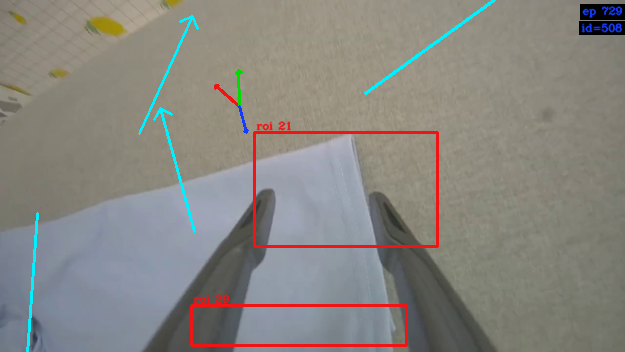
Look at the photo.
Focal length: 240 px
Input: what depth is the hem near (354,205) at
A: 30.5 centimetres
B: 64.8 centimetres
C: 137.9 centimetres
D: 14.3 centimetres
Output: D
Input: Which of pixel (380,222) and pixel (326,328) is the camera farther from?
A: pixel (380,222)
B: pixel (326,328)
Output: B
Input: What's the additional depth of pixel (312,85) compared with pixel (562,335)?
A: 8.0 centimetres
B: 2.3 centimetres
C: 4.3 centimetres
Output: A
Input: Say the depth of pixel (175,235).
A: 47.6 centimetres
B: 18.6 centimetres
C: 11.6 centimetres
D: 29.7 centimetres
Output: B
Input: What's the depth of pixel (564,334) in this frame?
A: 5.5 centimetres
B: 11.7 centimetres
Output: B
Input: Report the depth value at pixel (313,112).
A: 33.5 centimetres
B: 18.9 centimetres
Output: B
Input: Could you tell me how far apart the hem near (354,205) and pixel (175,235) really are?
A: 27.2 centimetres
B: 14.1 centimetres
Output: B
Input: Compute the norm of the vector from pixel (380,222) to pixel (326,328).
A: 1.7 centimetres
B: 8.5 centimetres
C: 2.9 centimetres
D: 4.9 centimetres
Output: B
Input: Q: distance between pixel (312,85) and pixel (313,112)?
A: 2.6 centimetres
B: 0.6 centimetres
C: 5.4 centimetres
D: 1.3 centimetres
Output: A
